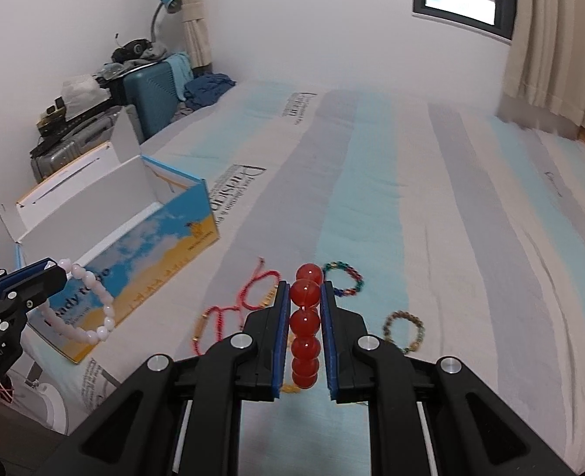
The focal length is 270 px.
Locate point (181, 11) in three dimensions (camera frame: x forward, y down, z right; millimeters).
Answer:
(856, -1057, -553)

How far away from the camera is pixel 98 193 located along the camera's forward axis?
1.408ft

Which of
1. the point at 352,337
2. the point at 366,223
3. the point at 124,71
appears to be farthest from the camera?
the point at 124,71

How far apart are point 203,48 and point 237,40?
16.9cm

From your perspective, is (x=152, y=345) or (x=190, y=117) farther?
(x=190, y=117)

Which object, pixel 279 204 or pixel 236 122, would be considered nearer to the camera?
pixel 279 204

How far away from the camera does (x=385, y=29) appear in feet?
2.73

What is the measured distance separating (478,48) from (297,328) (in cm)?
132.1

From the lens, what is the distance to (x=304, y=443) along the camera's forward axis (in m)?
0.23

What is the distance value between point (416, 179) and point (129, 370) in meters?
0.70

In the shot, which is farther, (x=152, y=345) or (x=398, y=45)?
(x=398, y=45)

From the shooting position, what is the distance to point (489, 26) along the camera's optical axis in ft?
2.14

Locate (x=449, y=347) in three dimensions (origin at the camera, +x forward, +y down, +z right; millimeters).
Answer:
(296, 151, 207)

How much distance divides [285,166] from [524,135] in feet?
3.52

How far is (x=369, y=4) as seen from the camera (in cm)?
76.9

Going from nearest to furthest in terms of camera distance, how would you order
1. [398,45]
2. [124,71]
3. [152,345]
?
[152,345] < [124,71] < [398,45]

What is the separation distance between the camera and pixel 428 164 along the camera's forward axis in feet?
2.17

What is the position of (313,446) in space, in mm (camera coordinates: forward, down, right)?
(231, 230, 19)

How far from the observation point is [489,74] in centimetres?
78.9

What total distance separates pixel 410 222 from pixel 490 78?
0.99m

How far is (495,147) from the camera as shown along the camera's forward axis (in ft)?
2.41

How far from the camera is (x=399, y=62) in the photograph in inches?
35.89

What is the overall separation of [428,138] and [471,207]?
0.36 metres
